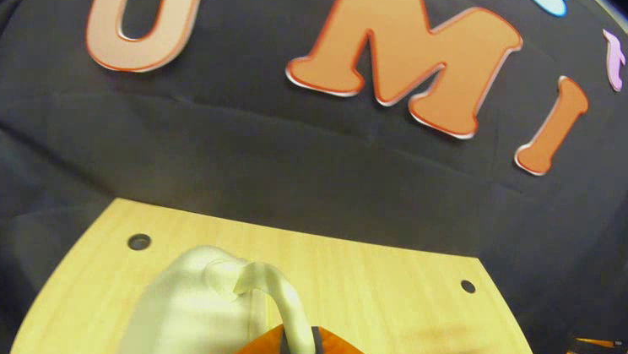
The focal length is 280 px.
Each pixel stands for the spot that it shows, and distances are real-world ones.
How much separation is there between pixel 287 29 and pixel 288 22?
0.037 feet

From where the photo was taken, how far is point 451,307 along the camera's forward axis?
464mm

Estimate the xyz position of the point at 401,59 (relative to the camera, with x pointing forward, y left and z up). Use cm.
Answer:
(33.0, -12.0, 18.8)

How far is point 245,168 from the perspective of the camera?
1.526 ft

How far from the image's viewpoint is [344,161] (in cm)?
45.2

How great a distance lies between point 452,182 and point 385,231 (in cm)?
18.6

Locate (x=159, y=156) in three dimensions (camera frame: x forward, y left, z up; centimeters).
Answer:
(44.5, 28.4, 5.2)

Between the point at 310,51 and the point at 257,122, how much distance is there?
149mm

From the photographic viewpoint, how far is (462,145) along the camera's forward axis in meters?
0.41

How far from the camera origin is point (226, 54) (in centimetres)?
33.2

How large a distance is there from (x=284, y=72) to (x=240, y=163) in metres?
0.20

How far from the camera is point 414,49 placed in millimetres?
318

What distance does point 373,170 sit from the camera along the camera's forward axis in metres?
0.46

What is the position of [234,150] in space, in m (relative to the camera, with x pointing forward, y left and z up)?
(0.442, 0.134, 0.053)

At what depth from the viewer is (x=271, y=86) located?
1.202 feet

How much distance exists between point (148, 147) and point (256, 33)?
0.979 ft

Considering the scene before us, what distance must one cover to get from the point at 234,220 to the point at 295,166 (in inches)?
8.18

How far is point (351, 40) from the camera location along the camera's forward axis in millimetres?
317
